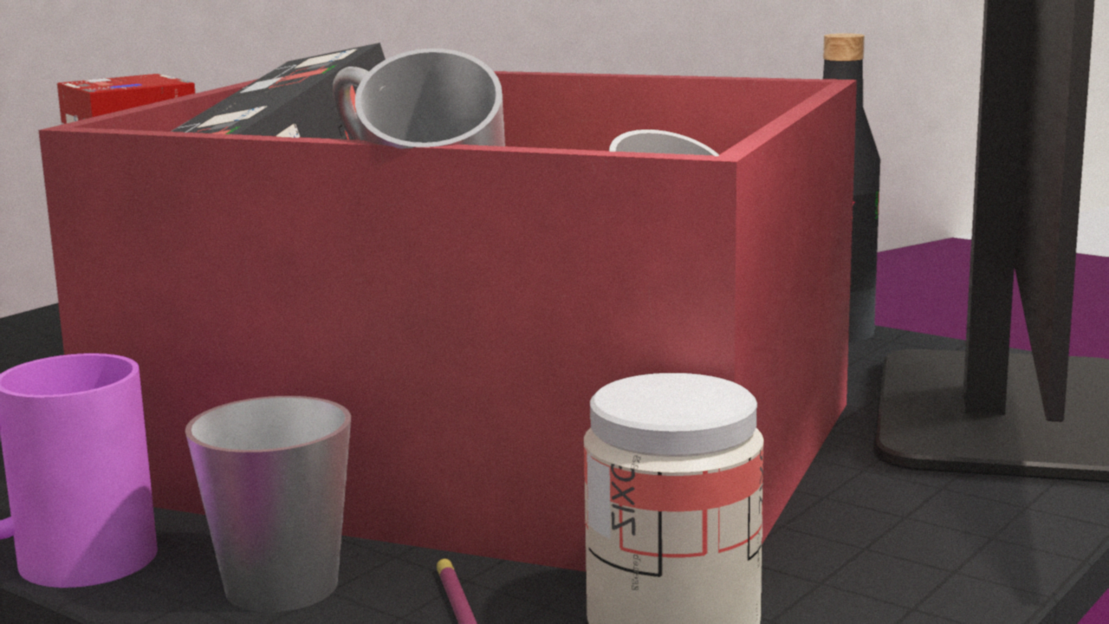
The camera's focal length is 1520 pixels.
From where this photo was taken, how far away is the spot at 577,339 (meters)? No need to be exact. Number only. 0.76
Is the jar at 673,502 nearer than 0.3 m to the camera or not? No
How far away from the viewer does the spot at 618,553 sit (meters)? No need to be exact. Number only. 0.69
Checking: how far is the cup at 274,497 from the jar at 673,502 (meters)? No need to be exact. Number only. 0.20
Tell me how far into the scene the cup at 274,497 sits, measured from the camera. (in meters) No need to be exact. Number only. 0.73
Estimate the depth separation of the spot at 1026,129 relative to the spot at 103,438. (in meters) No need to be exact. Number only. 0.14
For this image, determine the depth of the spot at 511,551. (in meters) No need to be exact. Number only. 0.81
